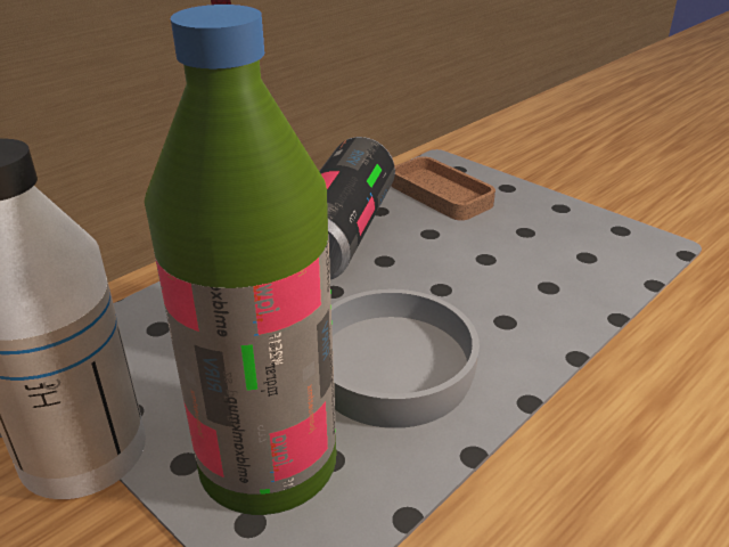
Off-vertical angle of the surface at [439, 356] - 90 degrees
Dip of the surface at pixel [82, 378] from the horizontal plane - 90 degrees
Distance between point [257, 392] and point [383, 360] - 0.13 metres
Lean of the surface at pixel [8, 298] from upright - 29 degrees
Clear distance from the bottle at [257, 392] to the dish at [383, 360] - 0.01 metres
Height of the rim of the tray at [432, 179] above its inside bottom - 0.01 metres
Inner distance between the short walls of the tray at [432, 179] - 0.08 metres
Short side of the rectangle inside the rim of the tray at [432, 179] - 0.04 metres
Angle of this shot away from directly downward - 56 degrees
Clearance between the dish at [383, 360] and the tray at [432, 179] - 0.13 metres
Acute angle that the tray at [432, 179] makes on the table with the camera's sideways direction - 50 degrees
